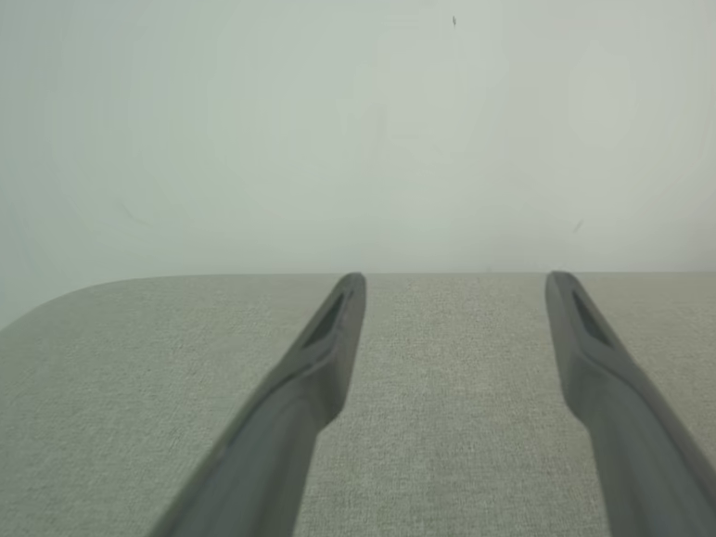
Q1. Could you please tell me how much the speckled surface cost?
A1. Sorry, the photo can't tell me its price.

Q2. The point seen at 450,440 closer than 10 cm to the lens? True or false?
A2. false

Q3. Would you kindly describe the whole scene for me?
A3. Two grey gripper fingers reach in from the bottom of the view over a flat, speckled grey-beige surface. Behind it is a plain, pale wall with a few small marks, and no loose objects are in sight.

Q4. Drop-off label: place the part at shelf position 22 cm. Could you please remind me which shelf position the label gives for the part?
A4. It gives 22 cm.

Q5. How far back from the lens is the spot at 470,4? Roughly is fine.
A5. approximately 49 cm

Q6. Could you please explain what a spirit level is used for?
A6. A spirit level is used to check whether a surface is perfectly horizontal or vertical.

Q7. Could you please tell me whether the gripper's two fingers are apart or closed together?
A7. The two fingers are apart, with an open gap between them.

